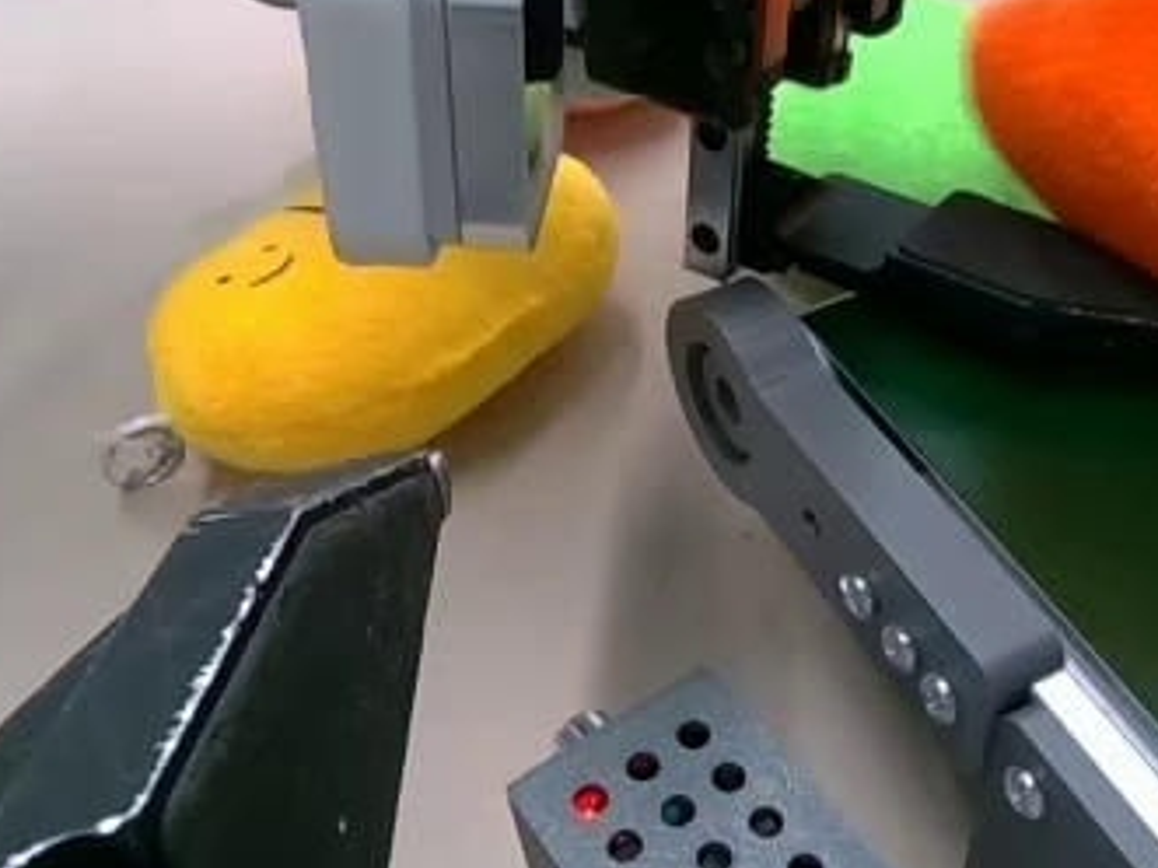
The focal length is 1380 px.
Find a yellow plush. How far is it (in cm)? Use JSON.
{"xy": [292, 358], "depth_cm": 26.6}
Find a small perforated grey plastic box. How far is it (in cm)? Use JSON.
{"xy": [690, 852], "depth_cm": 21.0}
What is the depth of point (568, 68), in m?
0.197
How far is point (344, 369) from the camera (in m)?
0.268
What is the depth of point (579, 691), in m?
0.260
